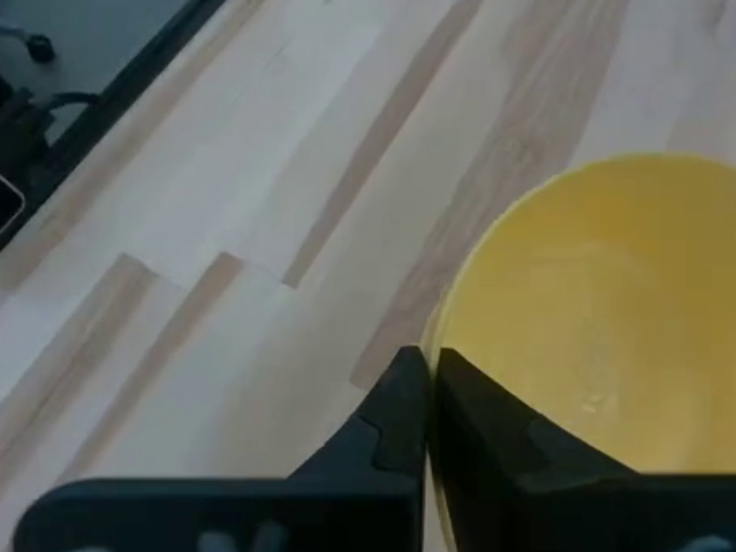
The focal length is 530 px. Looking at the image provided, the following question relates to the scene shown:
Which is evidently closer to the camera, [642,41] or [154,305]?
[154,305]

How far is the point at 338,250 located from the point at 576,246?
0.138 m

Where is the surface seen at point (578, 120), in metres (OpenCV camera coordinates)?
(0.118, -0.087, 0.292)

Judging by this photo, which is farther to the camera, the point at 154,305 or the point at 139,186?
the point at 139,186

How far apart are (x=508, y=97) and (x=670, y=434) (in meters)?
0.209

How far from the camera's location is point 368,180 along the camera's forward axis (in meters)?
0.279

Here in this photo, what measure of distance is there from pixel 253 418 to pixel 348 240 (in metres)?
0.096

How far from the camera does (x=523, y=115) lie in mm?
294

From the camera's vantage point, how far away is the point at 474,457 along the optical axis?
73mm

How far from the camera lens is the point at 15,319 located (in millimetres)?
252

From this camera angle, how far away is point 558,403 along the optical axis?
14.7 centimetres

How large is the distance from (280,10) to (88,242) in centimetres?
18.1

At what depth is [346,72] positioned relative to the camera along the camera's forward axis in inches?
12.09

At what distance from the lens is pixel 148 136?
0.955 feet

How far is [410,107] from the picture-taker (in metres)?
0.296

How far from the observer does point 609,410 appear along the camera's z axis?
5.90 inches

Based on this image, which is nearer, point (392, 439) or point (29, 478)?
point (392, 439)

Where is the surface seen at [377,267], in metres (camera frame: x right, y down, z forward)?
(0.005, -0.004, 0.260)

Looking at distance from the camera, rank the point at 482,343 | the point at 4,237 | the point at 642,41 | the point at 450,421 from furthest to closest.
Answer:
1. the point at 642,41
2. the point at 4,237
3. the point at 482,343
4. the point at 450,421

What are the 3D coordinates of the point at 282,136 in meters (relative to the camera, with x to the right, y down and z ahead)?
(-0.047, -0.076, 0.290)

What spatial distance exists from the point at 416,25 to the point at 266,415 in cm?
24.3

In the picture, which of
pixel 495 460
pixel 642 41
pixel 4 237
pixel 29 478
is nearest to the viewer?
pixel 495 460

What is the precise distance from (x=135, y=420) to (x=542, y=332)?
18.2 centimetres
